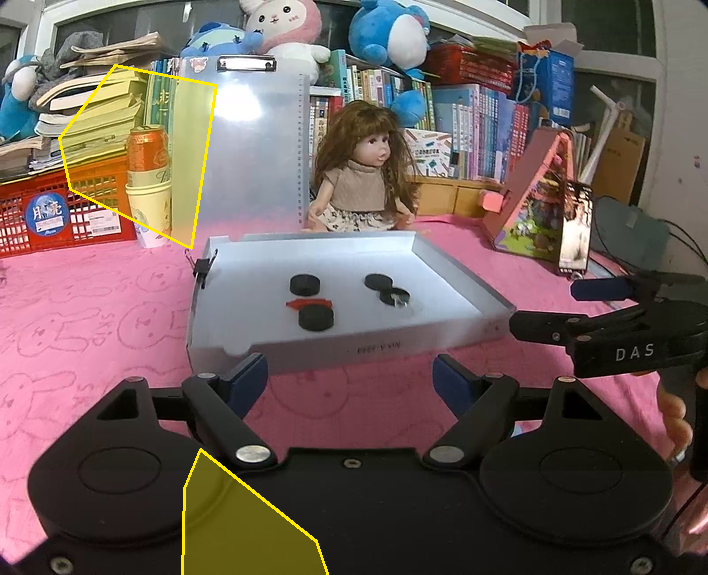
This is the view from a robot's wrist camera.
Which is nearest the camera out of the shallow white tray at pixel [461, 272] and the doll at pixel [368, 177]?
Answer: The shallow white tray
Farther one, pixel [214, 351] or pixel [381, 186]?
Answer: Pixel [381, 186]
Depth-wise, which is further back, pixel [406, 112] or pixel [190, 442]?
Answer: Pixel [406, 112]
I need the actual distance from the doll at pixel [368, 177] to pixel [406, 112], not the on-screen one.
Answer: 17.9 centimeters
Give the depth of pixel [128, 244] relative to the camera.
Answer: 44.0 centimeters
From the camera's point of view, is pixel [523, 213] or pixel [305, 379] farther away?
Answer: Pixel [523, 213]
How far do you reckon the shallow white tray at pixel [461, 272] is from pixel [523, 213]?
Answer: 24.9 centimeters
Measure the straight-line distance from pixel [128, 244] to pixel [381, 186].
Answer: 43.1 centimeters
